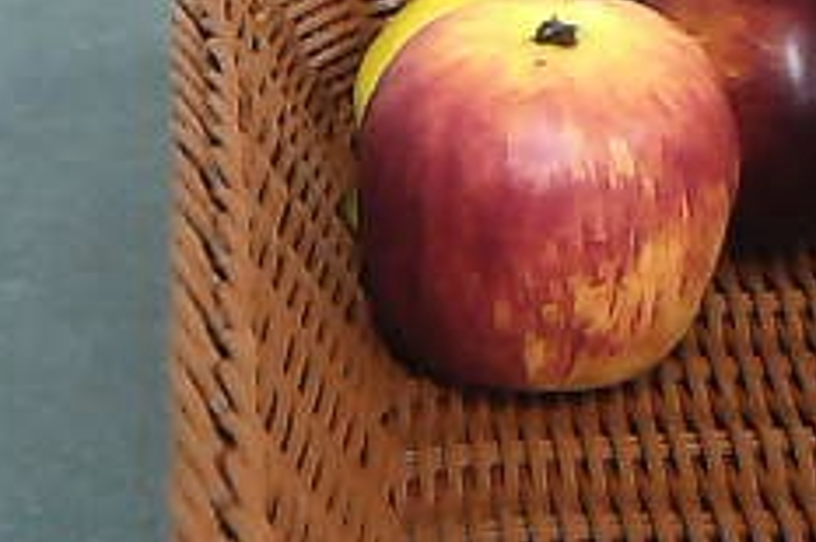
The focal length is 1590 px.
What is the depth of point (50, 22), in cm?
49.7
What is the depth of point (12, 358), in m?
0.351
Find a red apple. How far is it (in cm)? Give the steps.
Location: (544, 148)
Opposite edges: (358, 192), (733, 192)
Span in the image = 733 - 358 = 375 px
True span ≈ 6.7 cm
Depth = focal length * true span / span in the image = 1590 * 6.7 / 375 = 28.4 cm
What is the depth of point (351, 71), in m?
0.404
